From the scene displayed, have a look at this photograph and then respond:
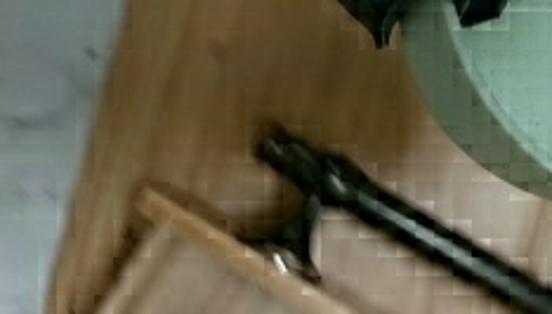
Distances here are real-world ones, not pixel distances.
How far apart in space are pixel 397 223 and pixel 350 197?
0.03 m

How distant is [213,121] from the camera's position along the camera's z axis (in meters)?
0.44

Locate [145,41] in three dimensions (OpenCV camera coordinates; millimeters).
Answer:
(-80, -70, 445)

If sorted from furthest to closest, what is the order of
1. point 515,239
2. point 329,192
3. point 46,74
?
point 46,74 > point 515,239 > point 329,192

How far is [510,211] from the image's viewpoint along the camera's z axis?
0.44 meters

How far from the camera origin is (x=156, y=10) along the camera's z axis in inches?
17.53

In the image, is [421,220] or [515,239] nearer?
[421,220]

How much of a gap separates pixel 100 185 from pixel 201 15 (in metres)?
0.12

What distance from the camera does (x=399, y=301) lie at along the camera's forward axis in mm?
441

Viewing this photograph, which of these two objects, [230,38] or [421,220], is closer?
[421,220]

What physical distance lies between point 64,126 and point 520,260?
293 mm

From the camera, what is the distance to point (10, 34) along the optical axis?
0.47 meters

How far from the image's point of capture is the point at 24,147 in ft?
1.52

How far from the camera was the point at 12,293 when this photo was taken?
46.2cm

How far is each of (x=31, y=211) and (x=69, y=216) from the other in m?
0.04

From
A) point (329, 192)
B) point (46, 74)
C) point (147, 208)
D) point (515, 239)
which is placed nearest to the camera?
point (147, 208)

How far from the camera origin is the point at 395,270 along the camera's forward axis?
0.44 m

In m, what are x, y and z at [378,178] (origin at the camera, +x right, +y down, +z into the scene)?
(0.062, 0.013, 0.438)

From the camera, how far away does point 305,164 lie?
36.9 centimetres

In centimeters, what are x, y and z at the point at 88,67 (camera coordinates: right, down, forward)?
(-11.9, -5.7, 46.4)

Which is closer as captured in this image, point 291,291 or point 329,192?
point 291,291

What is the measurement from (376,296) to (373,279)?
10mm

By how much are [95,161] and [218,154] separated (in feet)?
0.25
